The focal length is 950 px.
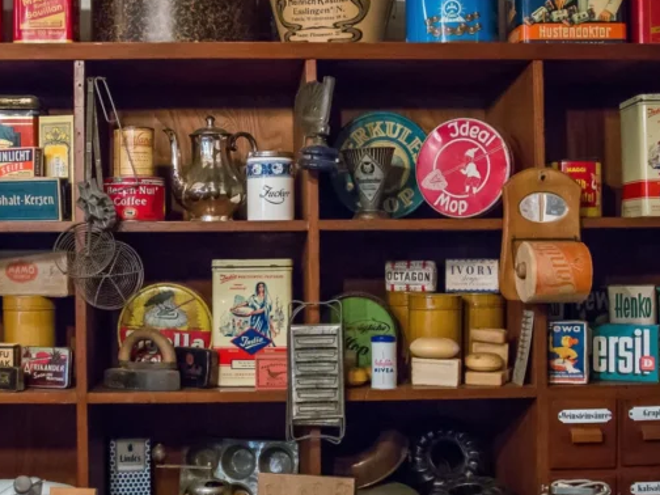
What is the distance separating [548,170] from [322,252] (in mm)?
736

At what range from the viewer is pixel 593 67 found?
9.11 feet

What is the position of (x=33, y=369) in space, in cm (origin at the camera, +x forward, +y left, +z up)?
(256, 82, -34)

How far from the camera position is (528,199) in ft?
8.59

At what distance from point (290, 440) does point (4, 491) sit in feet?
2.67

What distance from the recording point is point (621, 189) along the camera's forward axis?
3.08m

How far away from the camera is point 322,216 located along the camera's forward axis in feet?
9.54

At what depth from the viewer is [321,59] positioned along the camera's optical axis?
258 centimetres

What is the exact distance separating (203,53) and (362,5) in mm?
467

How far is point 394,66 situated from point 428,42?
5.0 inches

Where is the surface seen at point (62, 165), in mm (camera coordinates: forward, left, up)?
(2627, 758, 232)

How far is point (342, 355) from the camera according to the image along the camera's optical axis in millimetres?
2581

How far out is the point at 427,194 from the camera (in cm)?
271

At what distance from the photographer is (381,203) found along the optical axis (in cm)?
280

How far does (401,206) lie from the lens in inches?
112

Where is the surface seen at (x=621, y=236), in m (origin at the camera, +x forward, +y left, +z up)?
(3.09, -0.89, 0.04)

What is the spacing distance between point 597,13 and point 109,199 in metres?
1.42

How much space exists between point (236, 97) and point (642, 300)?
1.32 meters
